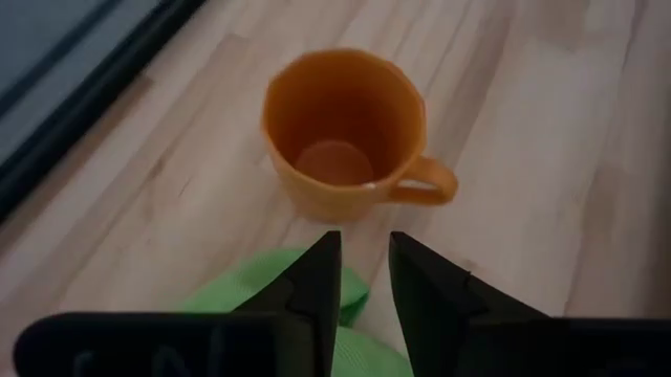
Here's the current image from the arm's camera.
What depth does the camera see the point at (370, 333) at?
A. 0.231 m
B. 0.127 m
A.
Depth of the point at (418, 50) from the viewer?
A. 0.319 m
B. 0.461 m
A.
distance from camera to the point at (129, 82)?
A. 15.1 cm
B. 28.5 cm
B.
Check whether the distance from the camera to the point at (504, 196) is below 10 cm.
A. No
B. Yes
A.
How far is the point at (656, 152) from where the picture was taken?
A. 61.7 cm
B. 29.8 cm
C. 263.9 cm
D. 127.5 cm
B.
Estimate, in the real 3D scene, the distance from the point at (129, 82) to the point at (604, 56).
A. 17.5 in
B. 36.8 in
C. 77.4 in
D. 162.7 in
A.
